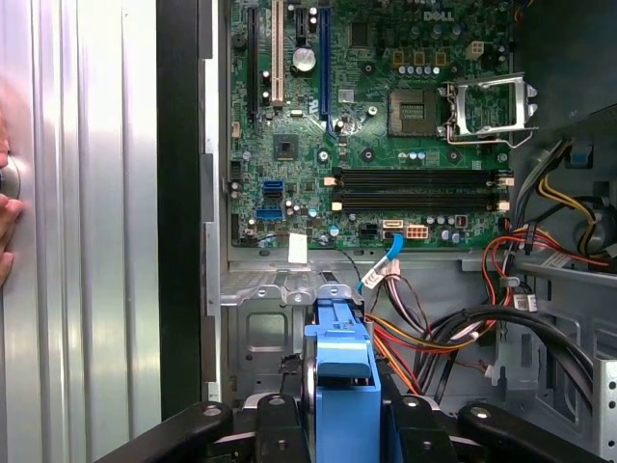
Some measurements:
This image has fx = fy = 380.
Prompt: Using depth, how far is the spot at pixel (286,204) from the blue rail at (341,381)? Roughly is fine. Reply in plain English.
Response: About 214 mm, straight-line.

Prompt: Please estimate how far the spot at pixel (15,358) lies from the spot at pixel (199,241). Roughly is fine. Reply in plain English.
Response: approx 291 mm

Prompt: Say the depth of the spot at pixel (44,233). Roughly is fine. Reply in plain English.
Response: About 340 mm from the camera.

